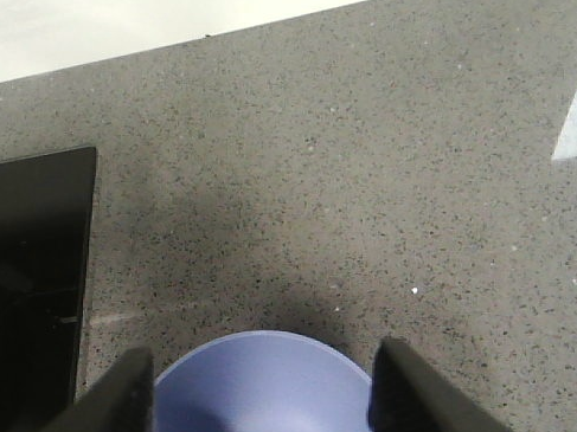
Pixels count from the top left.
Looking at this photo, is pixel (37,141) or pixel (270,324) farther from where the picture was taken?
=> Pixel (37,141).
From the viewpoint of this shot, is pixel (495,76) under 8 inches away?
=> No.
Camera-to-pixel (446,168) range?
=> 16.6 inches.
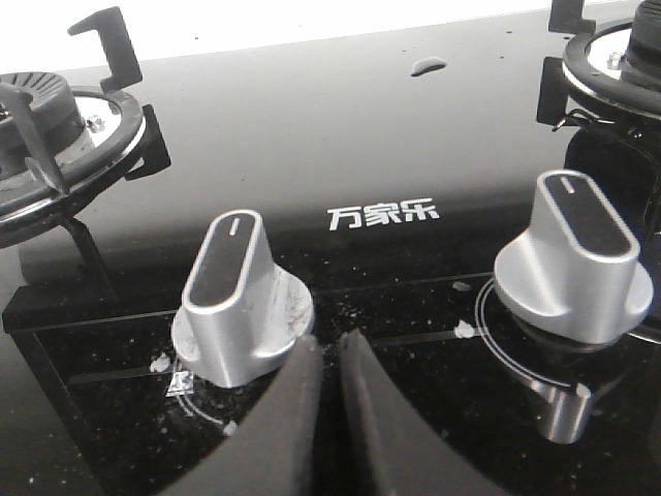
Looking at this photo, is pixel (551,351) or pixel (304,428) farther from where the picture was taken?
=> Pixel (551,351).
From the viewpoint of this shot, is pixel (567,298) under 7.2 inches away?
=> Yes.
Camera-to-pixel (624,281) range?
=> 5.0 inches.
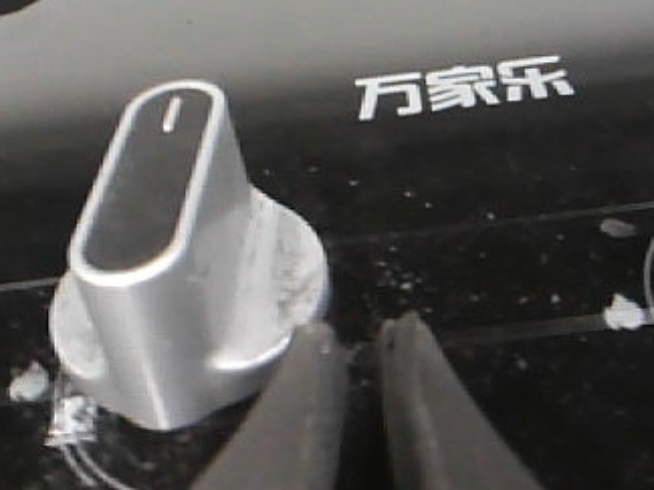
Looking at this photo, is pixel (31,436) or pixel (384,119) farther from where the picture was taken?
=> Pixel (384,119).
From the viewpoint of this shot, is pixel (650,327) under 4 inches away?
=> No.
Camera-to-pixel (596,228) range?
=> 7.1 inches.
